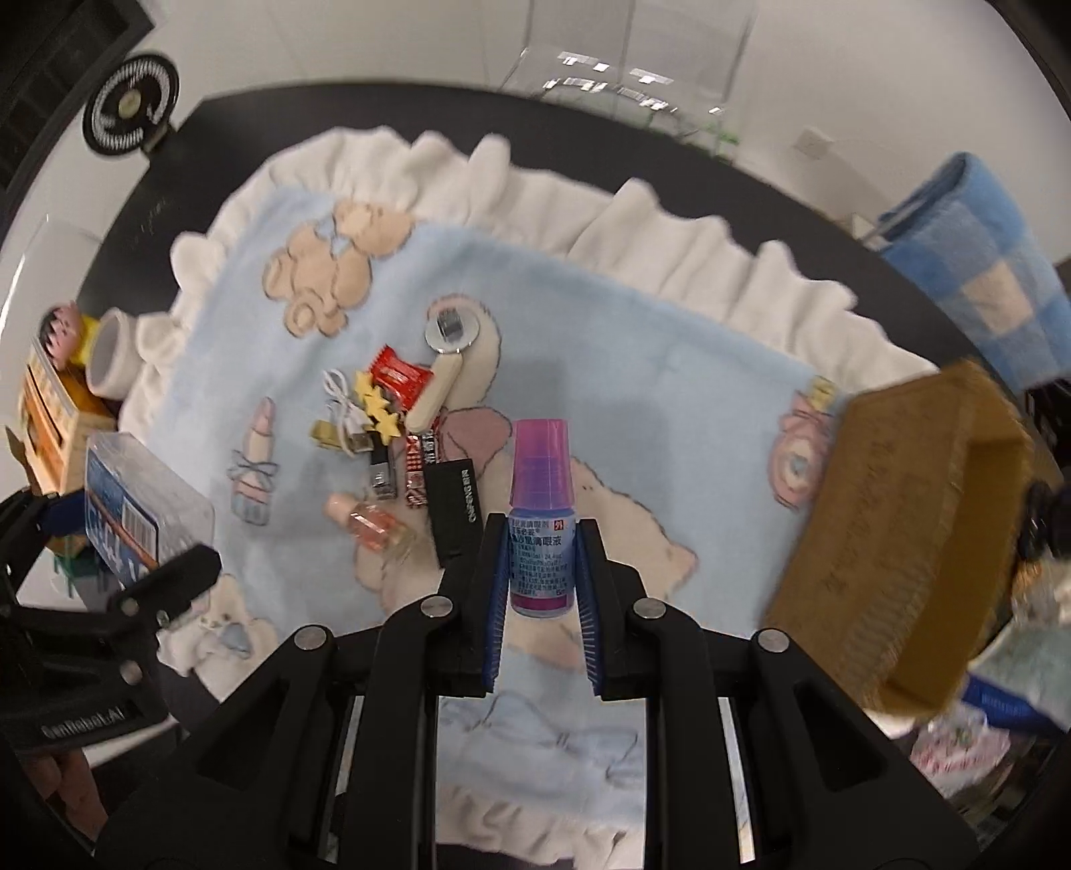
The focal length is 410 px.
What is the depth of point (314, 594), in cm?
25.3
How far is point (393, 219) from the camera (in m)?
0.28
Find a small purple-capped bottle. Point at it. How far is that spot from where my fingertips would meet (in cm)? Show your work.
Where the fingertips would meet: at (541, 537), depth ≈ 12.9 cm
Small purple-capped bottle: at (540, 514), depth ≈ 11.1 cm
Ahead = object depth - fingertip depth = 11.1 - 12.9 = -1.8 cm
Right of the fingertips ≈ -0.1 cm
Down from the fingertips ≈ -1.1 cm
Distance = √(ahead² + right² + down²) = √((-1.8)² + (-0.1)² + (-1.1)²) = 2.1 cm
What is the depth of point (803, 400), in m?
0.27
